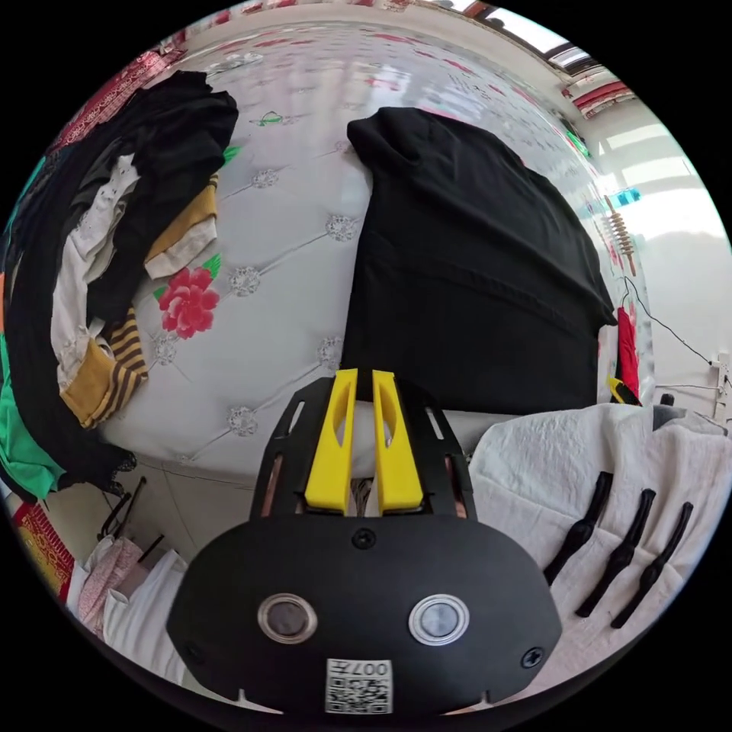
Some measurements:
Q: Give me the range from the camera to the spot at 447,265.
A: 0.211 metres
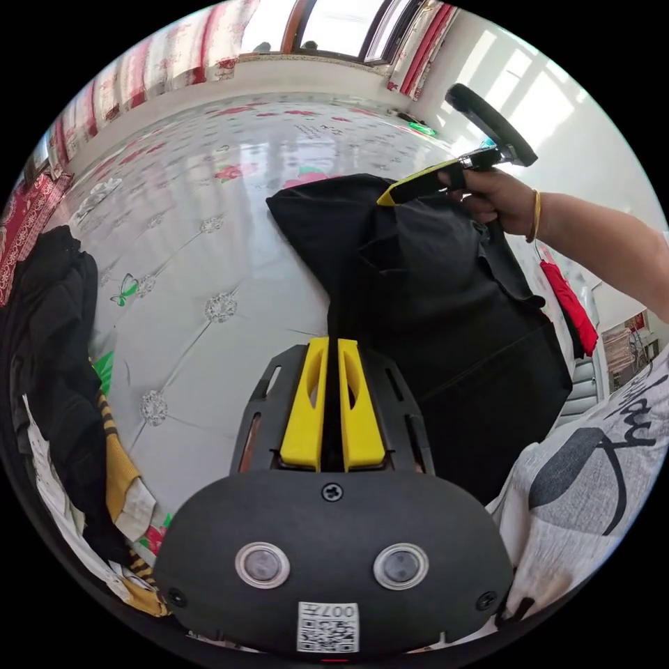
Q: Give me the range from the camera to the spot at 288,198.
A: 0.202 metres
